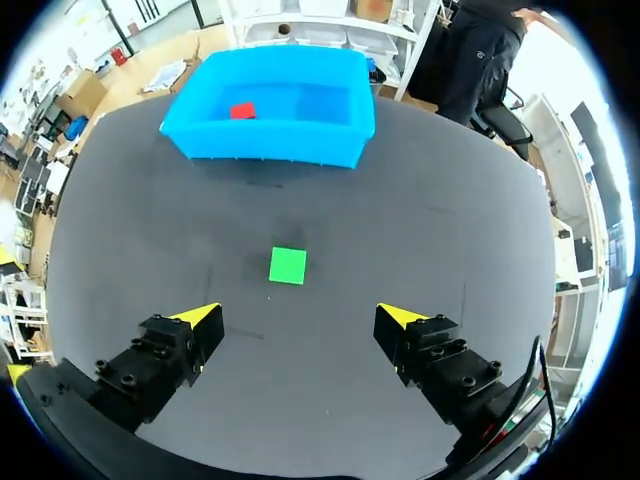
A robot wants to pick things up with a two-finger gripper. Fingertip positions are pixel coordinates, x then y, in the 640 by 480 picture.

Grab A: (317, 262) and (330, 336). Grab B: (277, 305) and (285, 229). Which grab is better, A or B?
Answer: B

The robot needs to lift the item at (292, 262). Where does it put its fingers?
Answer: [[263, 266], [316, 268]]

